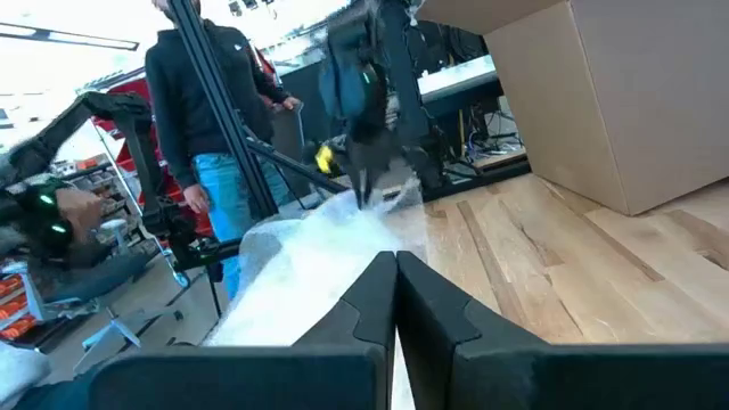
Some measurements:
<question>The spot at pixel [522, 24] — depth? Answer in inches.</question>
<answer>The depth is 18 in.</answer>
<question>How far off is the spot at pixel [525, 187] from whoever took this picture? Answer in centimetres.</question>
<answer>61 cm from the camera.</answer>
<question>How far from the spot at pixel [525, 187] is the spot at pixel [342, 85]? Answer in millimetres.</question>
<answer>approx 354 mm</answer>
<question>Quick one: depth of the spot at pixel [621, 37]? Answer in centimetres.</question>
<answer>38 cm, roughly.</answer>
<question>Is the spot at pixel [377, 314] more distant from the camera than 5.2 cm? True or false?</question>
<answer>True</answer>
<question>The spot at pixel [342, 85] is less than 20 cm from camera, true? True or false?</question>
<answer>False</answer>
